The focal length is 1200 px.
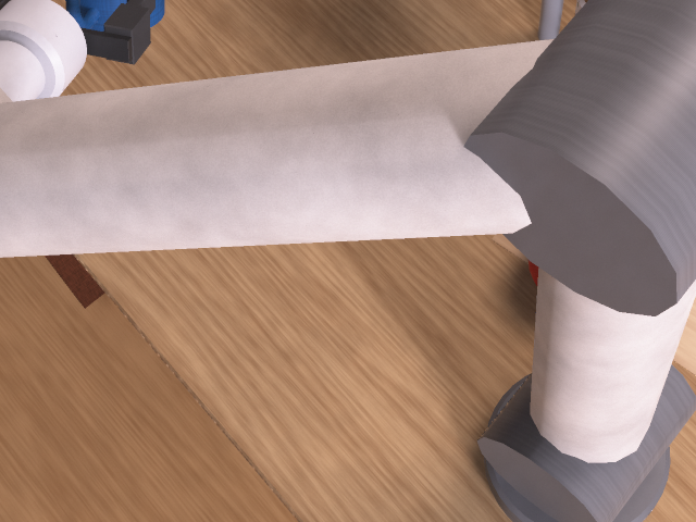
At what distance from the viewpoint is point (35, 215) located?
603 mm

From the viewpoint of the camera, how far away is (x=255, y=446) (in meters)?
1.000

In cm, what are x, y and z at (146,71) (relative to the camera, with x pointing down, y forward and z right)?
(-18.3, 115.8, -19.5)

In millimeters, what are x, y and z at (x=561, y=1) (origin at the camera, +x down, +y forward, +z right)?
(-232, 1080, 191)

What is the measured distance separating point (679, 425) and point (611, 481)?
75 millimetres

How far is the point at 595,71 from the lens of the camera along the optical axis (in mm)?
470

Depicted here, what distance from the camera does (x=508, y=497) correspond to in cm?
93.3

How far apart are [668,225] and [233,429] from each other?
613mm

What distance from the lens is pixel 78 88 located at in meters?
1.156

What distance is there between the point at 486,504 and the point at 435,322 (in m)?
0.161

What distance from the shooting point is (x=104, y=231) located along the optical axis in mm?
597

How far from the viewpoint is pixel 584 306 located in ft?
1.958

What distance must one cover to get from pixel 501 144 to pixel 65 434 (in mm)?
1340

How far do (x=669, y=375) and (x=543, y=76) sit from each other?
420 millimetres

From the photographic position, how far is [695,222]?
1.520 ft

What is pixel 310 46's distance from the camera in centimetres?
115.5

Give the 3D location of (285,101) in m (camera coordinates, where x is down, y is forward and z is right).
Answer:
(-0.072, 0.544, -0.028)

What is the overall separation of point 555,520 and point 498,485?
5.0 centimetres
